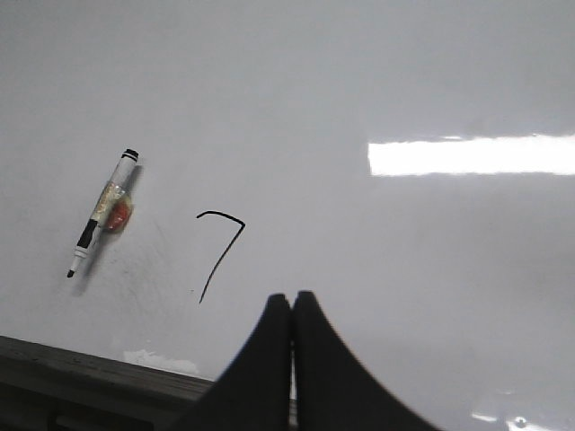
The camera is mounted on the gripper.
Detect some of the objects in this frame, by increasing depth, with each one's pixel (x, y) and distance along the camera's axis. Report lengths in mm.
- white marker: [114, 189]; 439 mm
- small red object: [120, 213]; 444 mm

